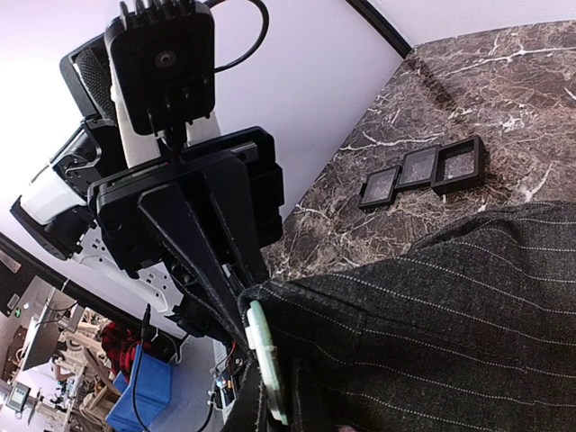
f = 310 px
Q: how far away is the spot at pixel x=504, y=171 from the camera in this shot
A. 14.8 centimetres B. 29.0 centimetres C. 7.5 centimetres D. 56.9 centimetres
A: B. 29.0 centimetres
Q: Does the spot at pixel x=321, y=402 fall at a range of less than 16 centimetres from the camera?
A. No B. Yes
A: B. Yes
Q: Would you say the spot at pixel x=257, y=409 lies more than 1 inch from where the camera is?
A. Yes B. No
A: A. Yes
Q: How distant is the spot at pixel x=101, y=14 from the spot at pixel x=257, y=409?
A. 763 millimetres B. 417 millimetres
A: A. 763 millimetres
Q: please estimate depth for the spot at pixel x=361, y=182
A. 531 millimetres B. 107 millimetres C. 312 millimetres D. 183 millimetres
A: A. 531 millimetres
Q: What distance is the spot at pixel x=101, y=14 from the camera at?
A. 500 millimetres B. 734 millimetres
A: A. 500 millimetres
